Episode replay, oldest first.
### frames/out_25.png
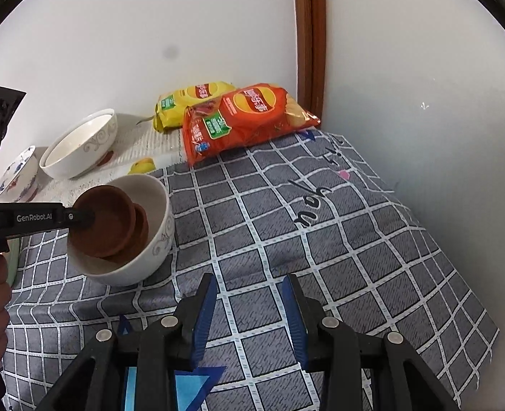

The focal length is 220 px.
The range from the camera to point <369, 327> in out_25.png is fifteen centimetres.
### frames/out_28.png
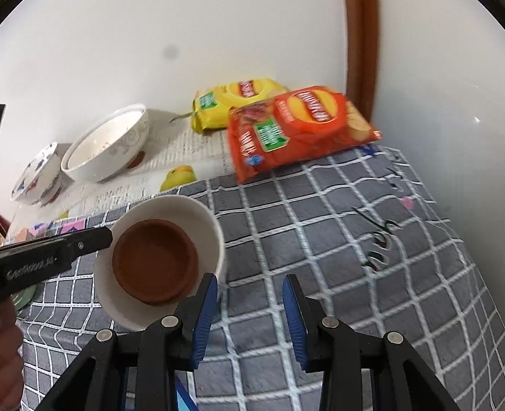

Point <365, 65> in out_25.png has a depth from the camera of thirty-two centimetres.
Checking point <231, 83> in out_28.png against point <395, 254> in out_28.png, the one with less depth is point <395, 254> in out_28.png.
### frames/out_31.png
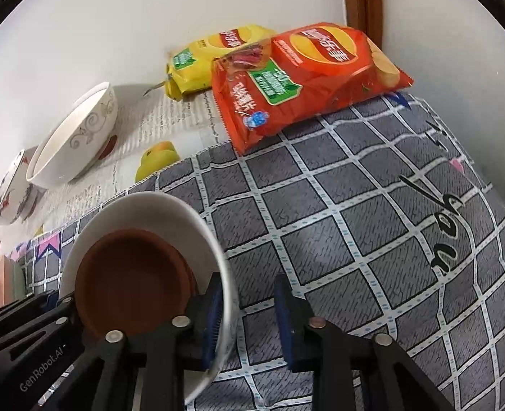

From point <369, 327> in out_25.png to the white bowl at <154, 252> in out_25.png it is nineteen centimetres.
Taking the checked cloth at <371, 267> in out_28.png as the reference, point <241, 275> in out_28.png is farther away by three centimetres.
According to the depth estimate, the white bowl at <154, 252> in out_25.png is seventeen centimetres from the camera.
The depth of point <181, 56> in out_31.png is twenty-three centimetres.
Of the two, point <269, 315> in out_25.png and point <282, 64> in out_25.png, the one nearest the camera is point <269, 315> in out_25.png.
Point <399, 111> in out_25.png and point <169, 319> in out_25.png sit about forty-one centimetres from each other.
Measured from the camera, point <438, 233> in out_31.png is eleven centimetres away.
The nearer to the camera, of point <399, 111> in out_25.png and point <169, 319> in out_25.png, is point <169, 319> in out_25.png.
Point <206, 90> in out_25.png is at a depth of forty centimetres.
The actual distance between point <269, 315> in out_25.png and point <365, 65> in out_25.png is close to forty-four centimetres.
